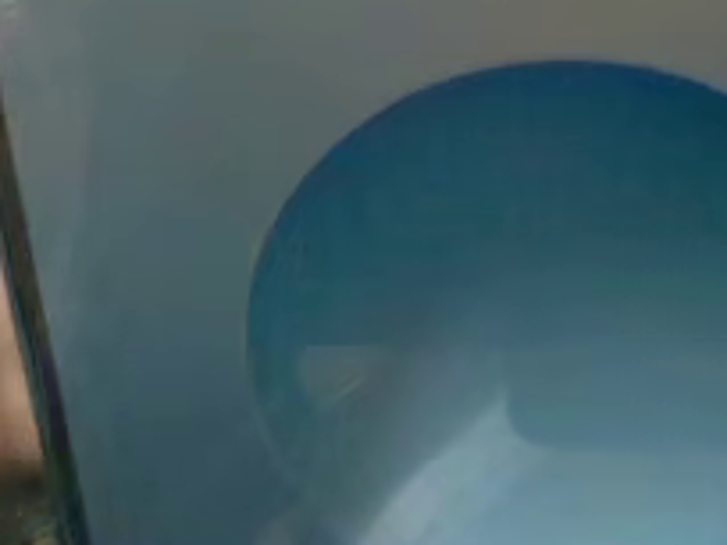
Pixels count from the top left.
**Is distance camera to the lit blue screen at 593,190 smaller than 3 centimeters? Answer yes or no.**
No

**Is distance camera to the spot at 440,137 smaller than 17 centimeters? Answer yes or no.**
Yes

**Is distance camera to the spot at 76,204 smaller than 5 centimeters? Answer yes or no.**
No

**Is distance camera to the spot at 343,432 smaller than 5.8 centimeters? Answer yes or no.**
No

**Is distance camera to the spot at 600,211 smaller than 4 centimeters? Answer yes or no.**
No

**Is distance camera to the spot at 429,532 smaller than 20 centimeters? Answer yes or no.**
Yes

